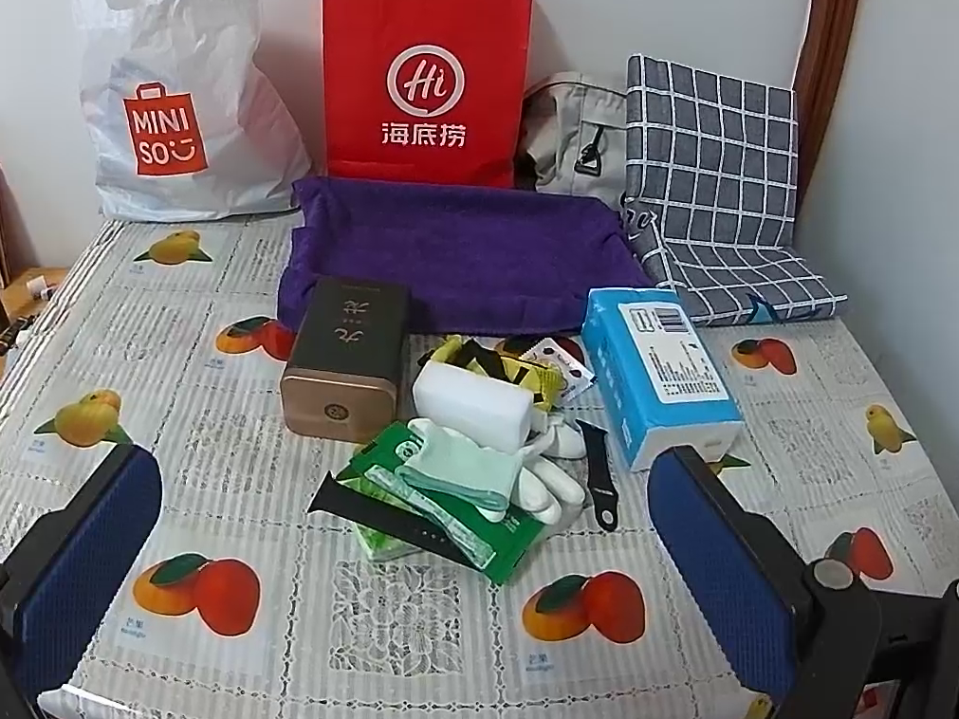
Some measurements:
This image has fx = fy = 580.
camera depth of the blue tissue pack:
0.408 meters
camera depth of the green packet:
0.348 meters
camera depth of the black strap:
0.398 meters
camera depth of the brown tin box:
0.398 meters
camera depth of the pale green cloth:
0.353 meters
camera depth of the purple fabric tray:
0.622 meters
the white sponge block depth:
0.391 meters
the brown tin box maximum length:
0.129 meters
